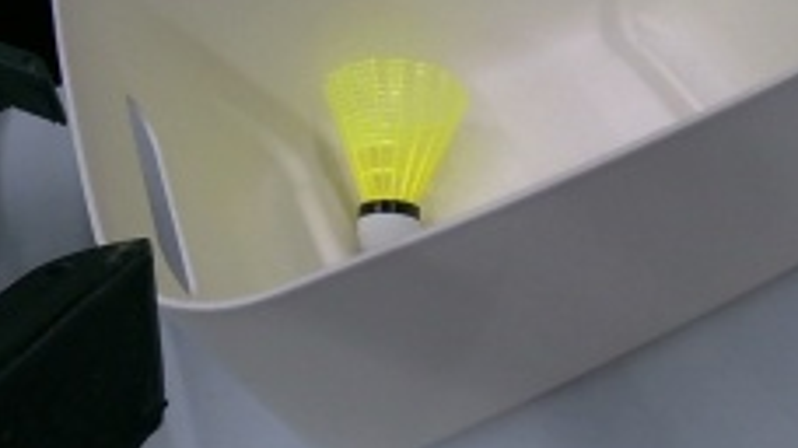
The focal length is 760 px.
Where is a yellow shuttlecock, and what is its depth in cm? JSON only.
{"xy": [393, 148], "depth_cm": 32.8}
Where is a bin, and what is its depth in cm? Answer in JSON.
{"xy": [624, 229], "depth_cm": 20.2}
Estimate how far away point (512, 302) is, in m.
0.210
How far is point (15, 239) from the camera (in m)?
0.370
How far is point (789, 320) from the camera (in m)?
0.297
